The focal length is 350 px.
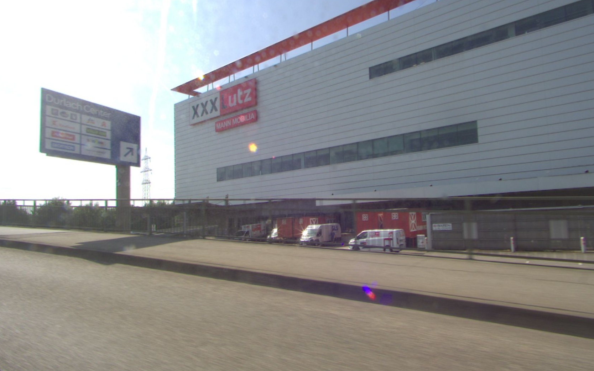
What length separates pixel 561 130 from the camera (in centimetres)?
3356

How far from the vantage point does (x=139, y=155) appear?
14.1 meters

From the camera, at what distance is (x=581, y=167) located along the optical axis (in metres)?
32.4

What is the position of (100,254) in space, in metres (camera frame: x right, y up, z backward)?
(-4.62, -1.58, -8.29)

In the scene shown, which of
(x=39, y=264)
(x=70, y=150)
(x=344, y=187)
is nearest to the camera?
(x=39, y=264)

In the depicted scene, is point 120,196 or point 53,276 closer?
point 53,276

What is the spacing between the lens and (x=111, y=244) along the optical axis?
9.50m

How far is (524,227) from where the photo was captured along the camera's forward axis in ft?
83.2

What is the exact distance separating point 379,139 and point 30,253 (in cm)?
4103

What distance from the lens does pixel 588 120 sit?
32.3 metres

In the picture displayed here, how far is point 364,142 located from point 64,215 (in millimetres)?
37344

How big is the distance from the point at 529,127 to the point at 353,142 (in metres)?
20.3

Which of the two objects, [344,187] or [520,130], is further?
[344,187]

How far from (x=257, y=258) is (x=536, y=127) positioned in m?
37.8

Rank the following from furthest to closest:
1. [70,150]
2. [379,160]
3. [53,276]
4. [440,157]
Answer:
[379,160], [440,157], [70,150], [53,276]

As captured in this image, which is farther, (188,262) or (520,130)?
(520,130)

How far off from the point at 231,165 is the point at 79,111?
50442 millimetres

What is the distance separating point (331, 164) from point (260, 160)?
13956 millimetres

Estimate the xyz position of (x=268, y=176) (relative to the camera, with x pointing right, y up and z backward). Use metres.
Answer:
(-4.54, 1.30, -56.87)

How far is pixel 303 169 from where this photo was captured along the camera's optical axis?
52583mm

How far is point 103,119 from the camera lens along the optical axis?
12927 millimetres

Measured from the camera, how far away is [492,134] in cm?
3722

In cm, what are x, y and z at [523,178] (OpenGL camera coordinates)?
(2315, 74, -3519)
